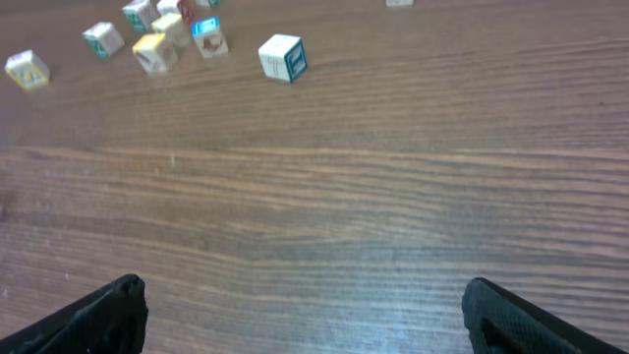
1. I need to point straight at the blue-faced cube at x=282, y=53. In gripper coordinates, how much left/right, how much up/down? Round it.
left 3 centimeters / up 5 centimeters
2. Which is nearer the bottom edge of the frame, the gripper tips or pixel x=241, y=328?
pixel x=241, y=328
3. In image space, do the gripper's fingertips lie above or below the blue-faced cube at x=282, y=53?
below
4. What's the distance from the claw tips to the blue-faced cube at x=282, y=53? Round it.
24 centimeters
